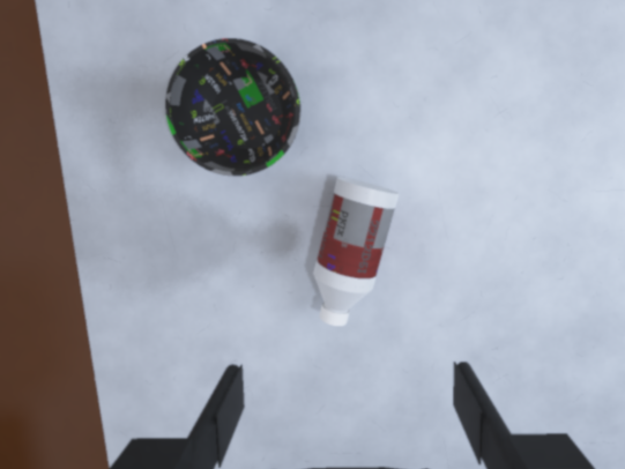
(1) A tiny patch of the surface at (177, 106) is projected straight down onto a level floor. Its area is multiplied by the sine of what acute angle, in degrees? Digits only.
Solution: 8
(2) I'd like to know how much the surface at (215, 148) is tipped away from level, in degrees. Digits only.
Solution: 58
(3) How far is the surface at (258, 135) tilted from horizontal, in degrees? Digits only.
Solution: 0
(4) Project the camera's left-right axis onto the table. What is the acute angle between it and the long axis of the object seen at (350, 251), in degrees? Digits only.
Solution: 77
